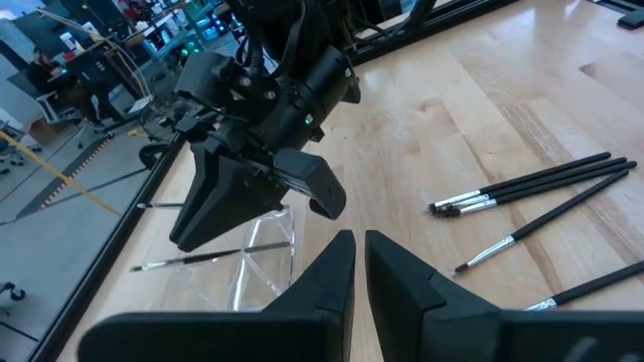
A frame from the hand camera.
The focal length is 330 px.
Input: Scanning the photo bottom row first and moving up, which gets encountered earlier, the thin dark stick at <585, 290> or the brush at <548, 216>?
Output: the thin dark stick
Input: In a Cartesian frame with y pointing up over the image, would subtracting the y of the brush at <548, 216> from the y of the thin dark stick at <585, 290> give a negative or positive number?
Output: negative
